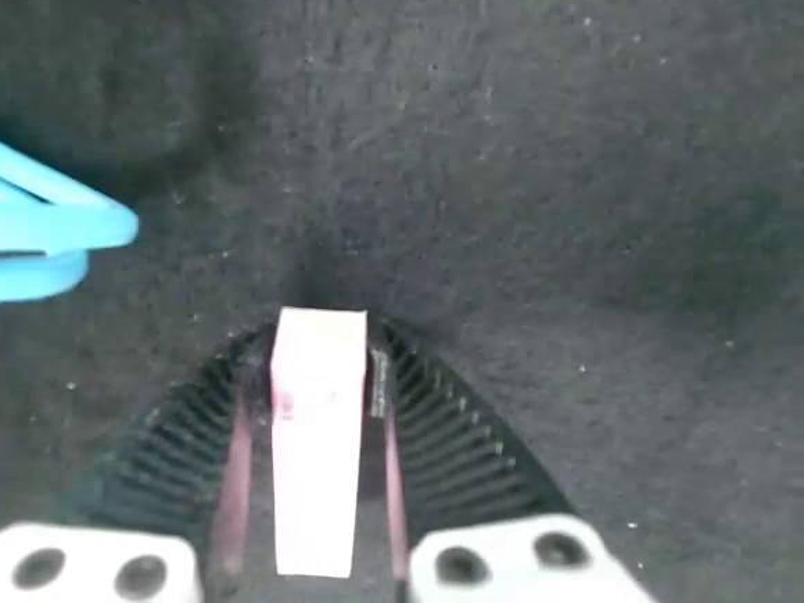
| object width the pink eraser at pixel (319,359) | 1.7 centimeters |
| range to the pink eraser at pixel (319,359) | 11.5 centimeters |
